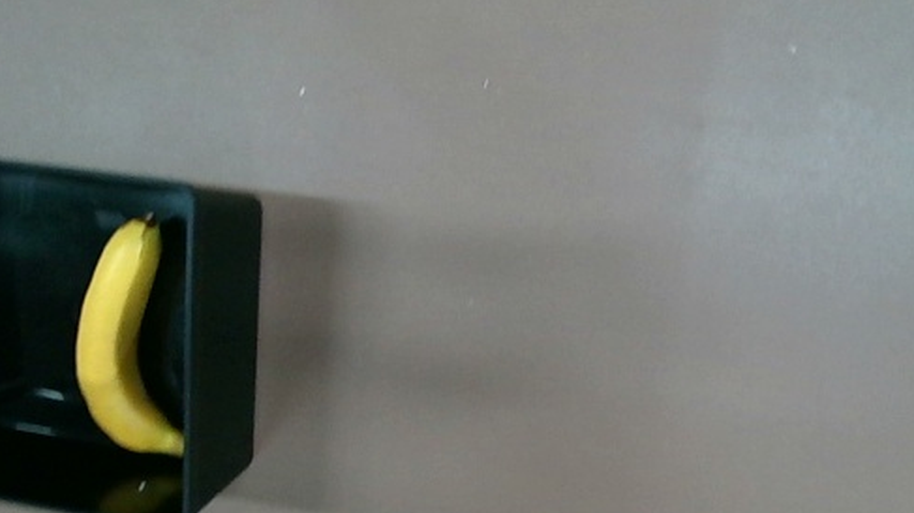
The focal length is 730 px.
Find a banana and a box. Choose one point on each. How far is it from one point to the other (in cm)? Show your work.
Banana: pixel (124, 412), depth ≈ 54.6 cm
Box: pixel (19, 233), depth ≈ 58.8 cm
Gap across the image ≈ 17.9 cm
Depth gap = 58.8 - 54.6 = 4.2 cm
Total distance = √(gap across the image² + depth gap²) = √(17.9² + 4.2²) = 18.4 cm
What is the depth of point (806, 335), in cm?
50.3
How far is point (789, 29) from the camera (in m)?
0.472
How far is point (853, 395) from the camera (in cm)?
50.5
